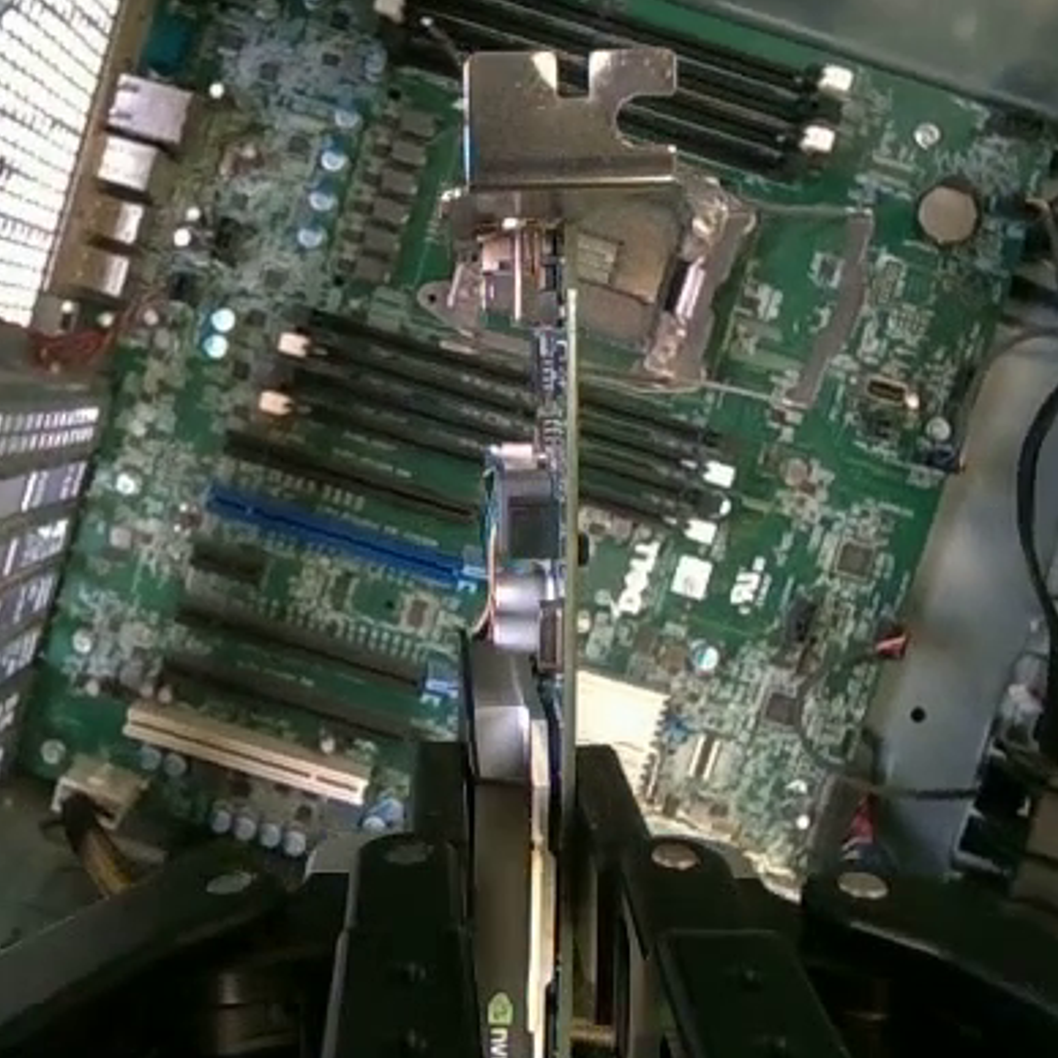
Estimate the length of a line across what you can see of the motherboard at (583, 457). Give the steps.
Actual size ≈ 28.6 cm
Endpoints: (126, 324), (920, 555)
Size in the image = √((920 − 126)² + (555 − 324)²) = 827 px
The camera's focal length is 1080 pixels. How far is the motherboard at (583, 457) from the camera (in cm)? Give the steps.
Depth = focal length × actual size / size in the image = 1080 × 28.6 / 827 = 37.3 cm
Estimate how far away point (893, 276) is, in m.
0.364
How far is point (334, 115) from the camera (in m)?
0.357
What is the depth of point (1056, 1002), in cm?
8.2
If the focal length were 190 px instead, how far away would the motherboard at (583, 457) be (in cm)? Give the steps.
Depth = focal length × actual size / size in the image = 190 × 28.6 / 827 = 6.6 cm
